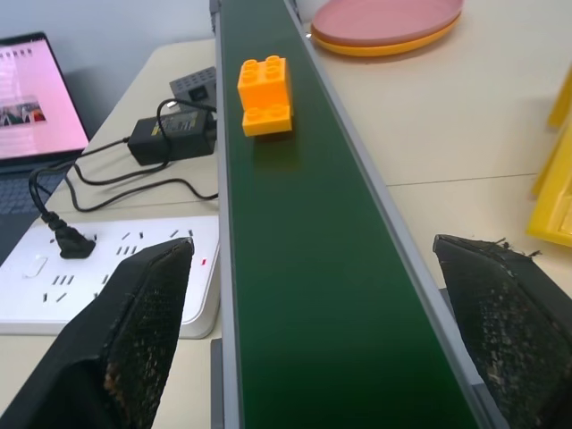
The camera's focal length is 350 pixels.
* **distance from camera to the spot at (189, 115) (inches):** 15.2
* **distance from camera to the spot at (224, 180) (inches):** 8.9
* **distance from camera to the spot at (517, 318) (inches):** 2.6
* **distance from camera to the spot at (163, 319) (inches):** 3.0
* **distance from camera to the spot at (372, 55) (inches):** 17.9
